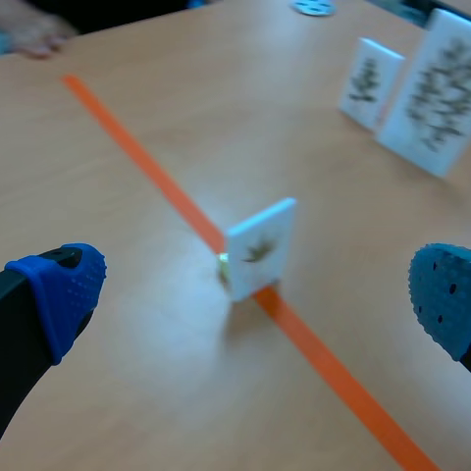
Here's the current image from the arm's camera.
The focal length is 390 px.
Operator: Wiping the photo from its left edge toward its right edge, which gets reached sooner, the smaller card at x=373, y=76 or the white card at x=466, y=66?
Robot: The smaller card.
Operator: To bring the white card at x=466, y=66 toward the smaller card at x=373, y=76, should the gripper drag it rightward in the image?
Robot: No.
